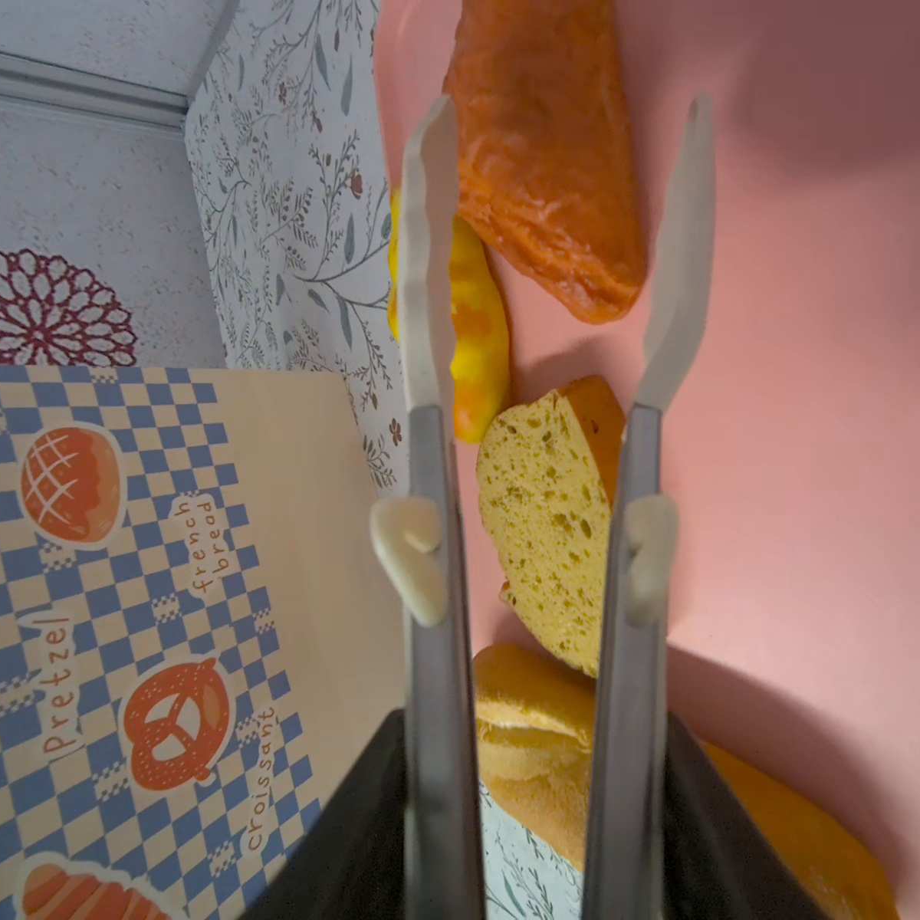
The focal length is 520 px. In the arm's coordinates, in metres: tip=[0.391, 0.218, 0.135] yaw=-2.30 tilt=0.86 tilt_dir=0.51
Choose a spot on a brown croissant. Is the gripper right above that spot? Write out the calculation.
Brown croissant: at (546, 174)
Where the gripper would land: (784, 557)
Error right in the picture: about -0.069 m
Error up in the picture: about 0.114 m
Picture right, in the arm's axes = (cos(yaw), sin(yaw)) = (cos(-2.30), sin(-2.30)) = (-0.666, -0.746)
Picture up, in the arm's axes = (-sin(yaw), cos(yaw)) = (0.746, -0.666)
Move = error right * picture right + error up * picture up = -0.069 * (-0.666, -0.746) + 0.114 * (0.746, -0.666) = (0.131, -0.024) m
New position = tip + move = (0.391, 0.218) + (0.131, -0.024) = (0.522, 0.194) m
Length of the move = sqrt(0.131^2 + (-0.024)^2) = 0.133 m
Lined up (within 0.02 m)? 0.133 >= 0.02, so no
